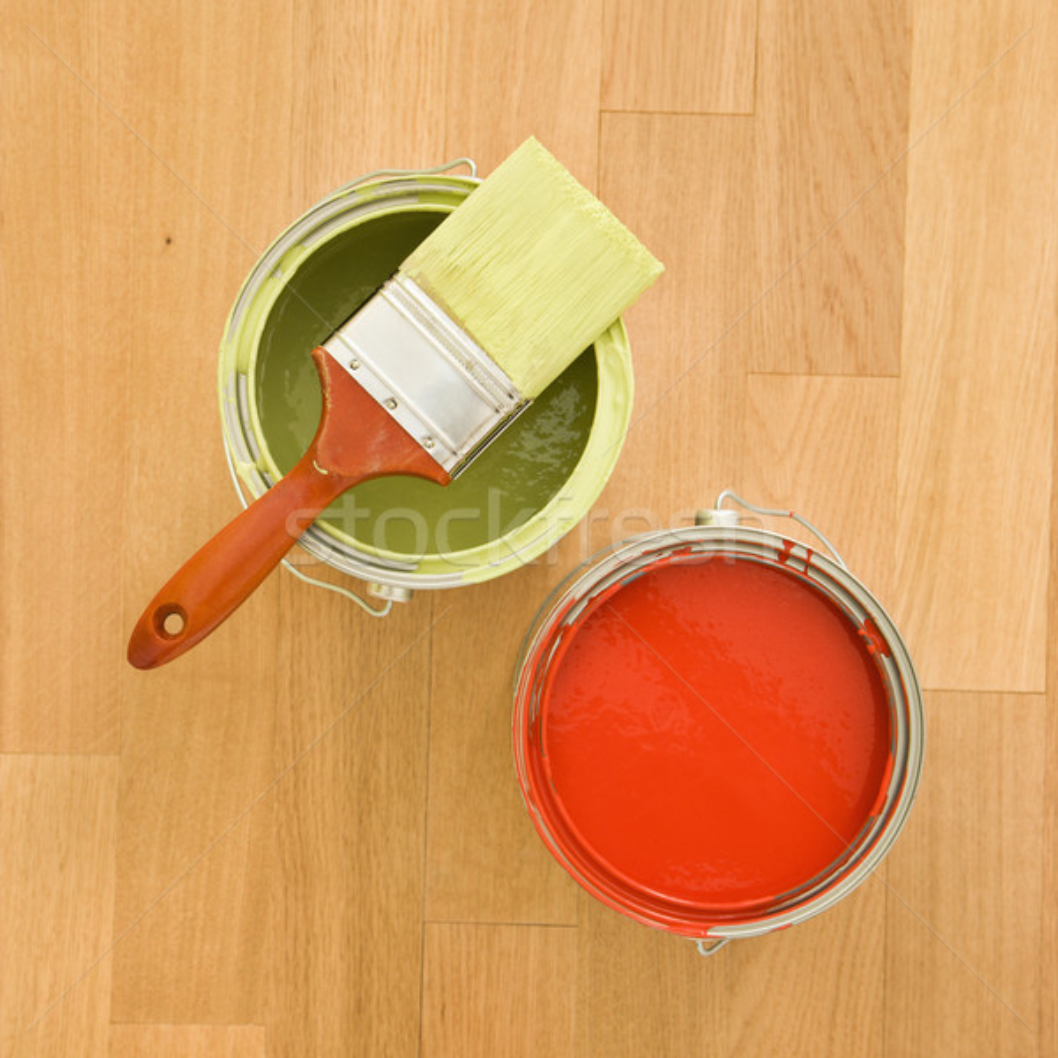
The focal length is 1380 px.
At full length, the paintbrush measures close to 9.9in.
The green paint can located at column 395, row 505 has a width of 6.6in.
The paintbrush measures 2.8in across.
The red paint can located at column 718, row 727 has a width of 6.5in.
